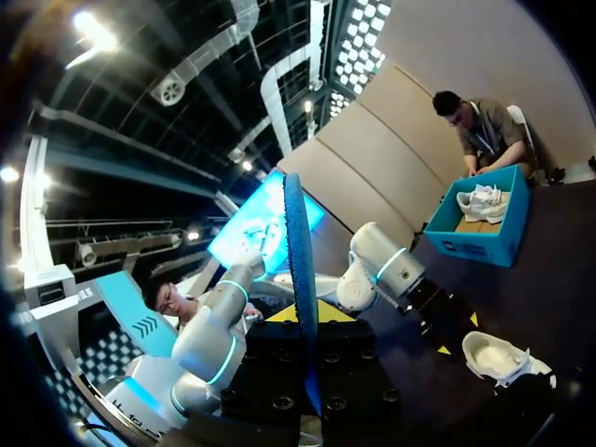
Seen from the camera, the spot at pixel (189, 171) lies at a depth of 5.137 m.
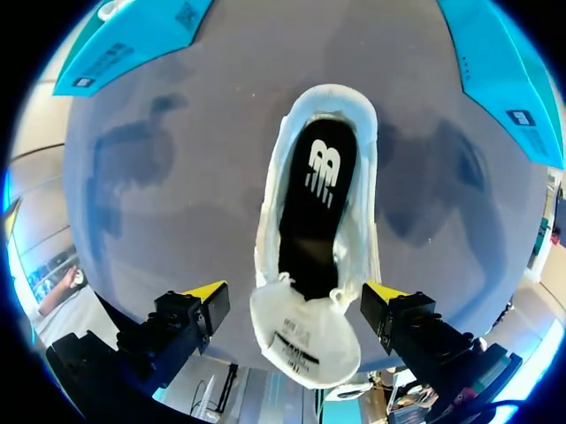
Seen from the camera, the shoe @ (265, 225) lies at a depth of 0.124 m.
